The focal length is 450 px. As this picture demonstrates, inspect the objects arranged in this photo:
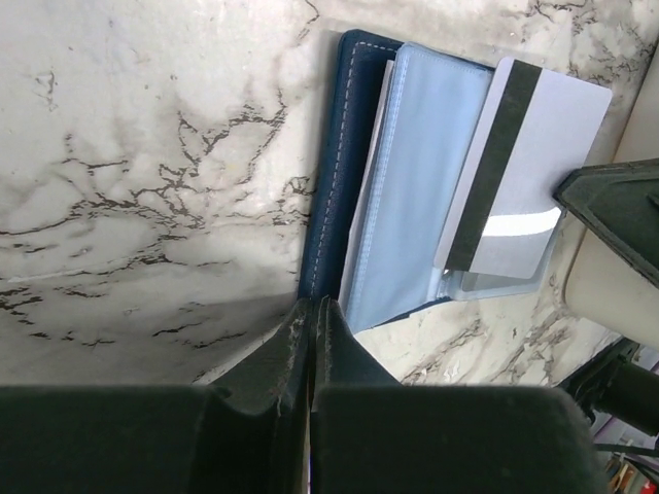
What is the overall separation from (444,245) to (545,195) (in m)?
0.051

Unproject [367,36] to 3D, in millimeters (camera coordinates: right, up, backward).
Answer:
(11, 60, -128)

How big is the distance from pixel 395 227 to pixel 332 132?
4.2 centimetres

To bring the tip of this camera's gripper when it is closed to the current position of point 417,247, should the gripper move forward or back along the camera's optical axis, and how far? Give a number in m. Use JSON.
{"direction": "forward", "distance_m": 0.022}

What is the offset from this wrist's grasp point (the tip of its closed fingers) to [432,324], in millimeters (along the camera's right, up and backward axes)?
(54, -18, -67)

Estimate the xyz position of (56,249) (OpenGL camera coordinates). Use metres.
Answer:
(-0.061, -0.001, -0.100)

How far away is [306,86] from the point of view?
0.414 feet

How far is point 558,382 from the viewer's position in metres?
0.397

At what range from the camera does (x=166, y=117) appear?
105 mm

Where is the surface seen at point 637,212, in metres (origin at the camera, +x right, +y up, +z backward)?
(0.130, 0.014, -0.183)

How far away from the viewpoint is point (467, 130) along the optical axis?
166mm

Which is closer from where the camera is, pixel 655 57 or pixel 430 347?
pixel 430 347

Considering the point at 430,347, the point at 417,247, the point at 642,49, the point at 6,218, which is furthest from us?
the point at 642,49

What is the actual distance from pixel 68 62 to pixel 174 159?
0.095ft

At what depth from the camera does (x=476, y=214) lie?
18.2 centimetres

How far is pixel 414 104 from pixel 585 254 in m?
0.227

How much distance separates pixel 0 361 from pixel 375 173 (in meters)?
0.108

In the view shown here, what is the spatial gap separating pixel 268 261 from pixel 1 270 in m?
0.067

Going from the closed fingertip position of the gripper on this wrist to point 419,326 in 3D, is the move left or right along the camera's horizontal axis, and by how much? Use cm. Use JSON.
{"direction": "right", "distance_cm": 4.6}

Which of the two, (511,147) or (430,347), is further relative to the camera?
(430,347)

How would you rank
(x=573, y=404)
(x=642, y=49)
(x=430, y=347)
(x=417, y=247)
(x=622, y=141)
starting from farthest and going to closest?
(x=622, y=141) > (x=642, y=49) > (x=430, y=347) > (x=417, y=247) > (x=573, y=404)

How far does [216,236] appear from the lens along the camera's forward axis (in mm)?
124

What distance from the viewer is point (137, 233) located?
0.361ft

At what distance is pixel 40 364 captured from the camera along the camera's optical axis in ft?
0.348

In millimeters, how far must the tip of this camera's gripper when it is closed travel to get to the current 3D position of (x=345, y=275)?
15

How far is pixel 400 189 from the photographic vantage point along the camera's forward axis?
0.495ft

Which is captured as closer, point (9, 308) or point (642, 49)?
point (9, 308)
